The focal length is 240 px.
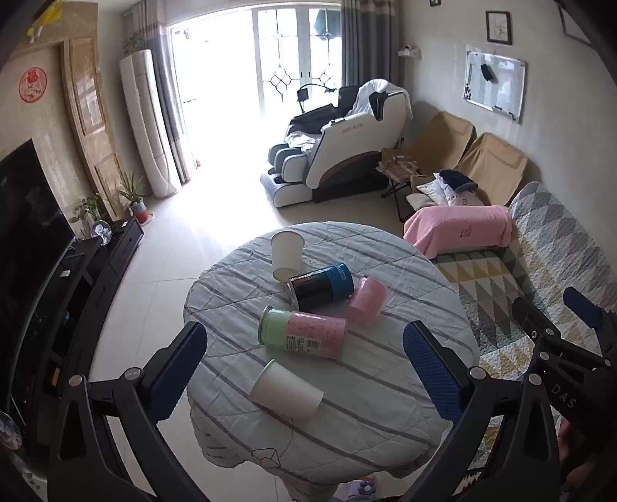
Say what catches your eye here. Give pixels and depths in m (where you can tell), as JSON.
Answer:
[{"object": "massage chair", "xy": [339, 155], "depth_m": 1.724}, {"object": "pink cup", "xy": [366, 300], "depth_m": 0.382}, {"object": "black-and-blue cup", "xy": [320, 285], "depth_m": 0.407}, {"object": "white paper cup", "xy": [286, 391], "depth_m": 0.274}, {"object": "round table", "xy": [386, 406], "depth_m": 0.291}, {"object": "patterned quilt", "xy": [513, 294]}]

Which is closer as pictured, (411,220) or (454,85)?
(411,220)

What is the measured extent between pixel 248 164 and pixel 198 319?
8.891 feet

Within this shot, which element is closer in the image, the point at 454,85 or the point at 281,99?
the point at 454,85

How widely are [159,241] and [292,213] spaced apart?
1.169 metres

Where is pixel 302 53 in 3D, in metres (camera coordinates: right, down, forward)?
(-0.004, -2.248, 1.965)

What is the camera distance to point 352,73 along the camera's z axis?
1.957 meters

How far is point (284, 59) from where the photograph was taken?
200.7 centimetres

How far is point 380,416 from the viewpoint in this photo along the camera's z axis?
28.1 cm

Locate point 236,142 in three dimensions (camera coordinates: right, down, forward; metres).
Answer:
(-0.903, -1.512, 2.898)

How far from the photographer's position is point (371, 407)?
0.959 ft

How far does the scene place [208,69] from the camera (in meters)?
2.140

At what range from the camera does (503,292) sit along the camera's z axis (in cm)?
80.2

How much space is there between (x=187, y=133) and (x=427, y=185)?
2696 mm

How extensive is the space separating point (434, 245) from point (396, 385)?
2.498 ft

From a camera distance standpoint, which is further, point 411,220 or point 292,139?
point 292,139

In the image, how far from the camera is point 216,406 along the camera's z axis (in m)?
0.298

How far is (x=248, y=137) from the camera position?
2.848 meters
